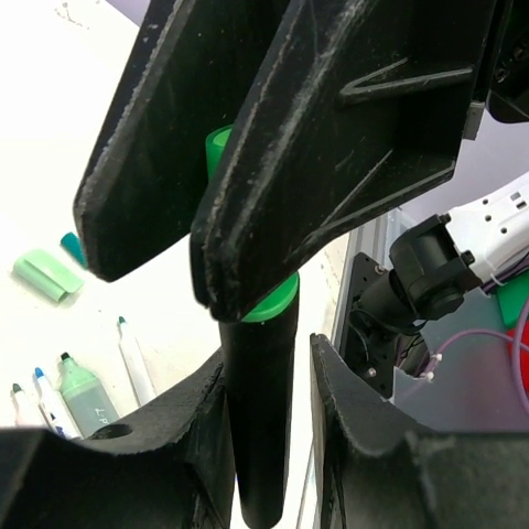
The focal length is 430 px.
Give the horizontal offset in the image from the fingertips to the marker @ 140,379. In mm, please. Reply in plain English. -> The lateral shift required before the jaws line up with the marker @ 140,379 is 113mm to the left.
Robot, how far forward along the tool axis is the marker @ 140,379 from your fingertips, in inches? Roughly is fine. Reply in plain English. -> Measured along the approach axis, the fingertips are short of the marker @ 140,379 by 3in.
